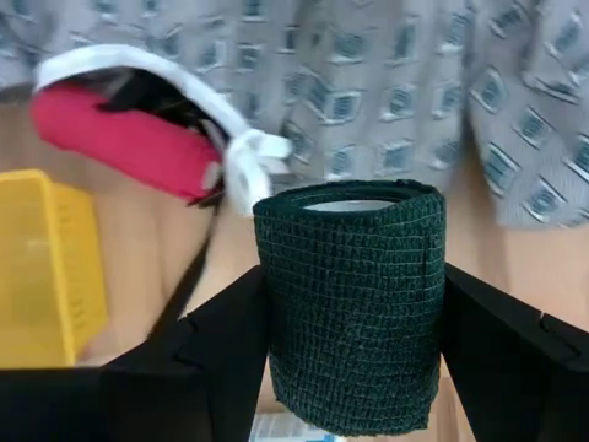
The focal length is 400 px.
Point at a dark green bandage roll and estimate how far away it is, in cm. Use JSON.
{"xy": [350, 301], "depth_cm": 8.8}
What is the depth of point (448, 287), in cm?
9.2
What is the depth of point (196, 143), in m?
0.224
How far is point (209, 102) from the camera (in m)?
0.217
